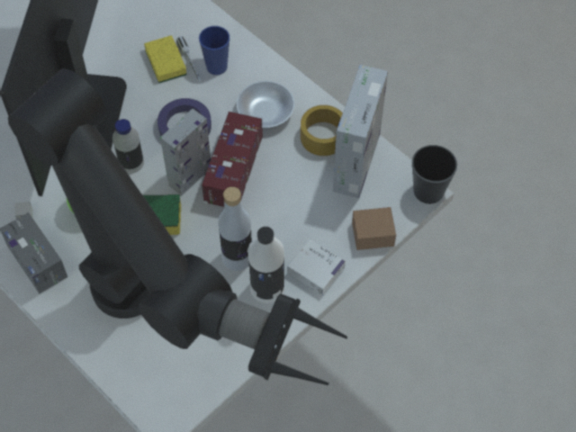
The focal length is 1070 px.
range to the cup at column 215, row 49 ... 7.3 feet
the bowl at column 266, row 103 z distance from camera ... 7.5 feet
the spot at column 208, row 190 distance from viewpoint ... 6.9 feet
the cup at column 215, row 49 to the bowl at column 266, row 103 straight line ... 0.5 feet
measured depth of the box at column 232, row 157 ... 7.0 feet
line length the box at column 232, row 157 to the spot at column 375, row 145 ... 1.0 feet
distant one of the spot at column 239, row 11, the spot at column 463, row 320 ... The spot at column 239, row 11
